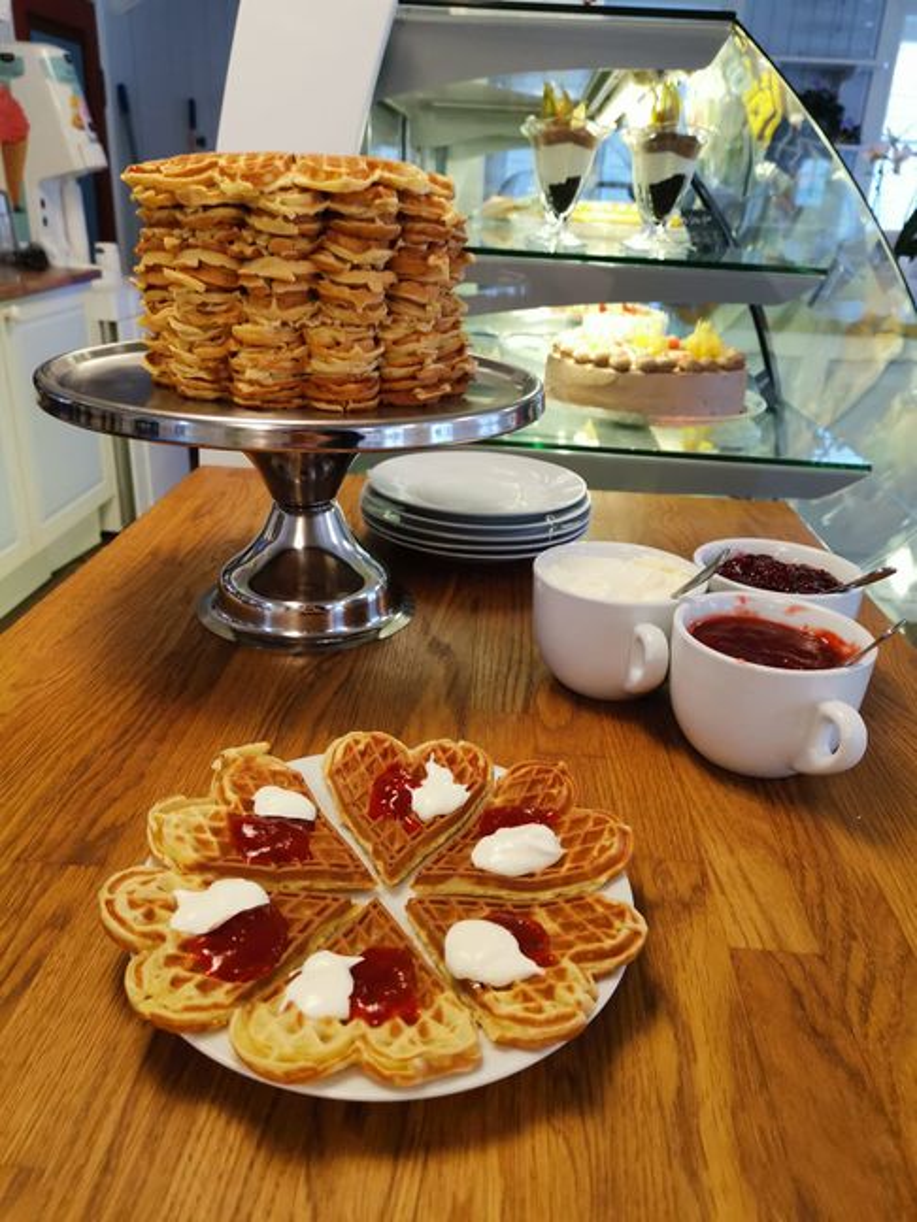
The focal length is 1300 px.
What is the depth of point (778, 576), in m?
0.895
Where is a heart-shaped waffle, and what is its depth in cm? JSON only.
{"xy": [180, 955], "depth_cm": 61.0}
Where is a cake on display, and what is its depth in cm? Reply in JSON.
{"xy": [646, 366], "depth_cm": 133.5}
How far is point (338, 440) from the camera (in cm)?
81.3
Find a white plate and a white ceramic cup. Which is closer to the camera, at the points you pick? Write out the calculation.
White plate: at (353, 1077), depth ≈ 57.4 cm
White ceramic cup: at (768, 694), depth ≈ 74.7 cm
Comparison: 57.4 < 74.7
Answer: white plate
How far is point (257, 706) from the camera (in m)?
0.852
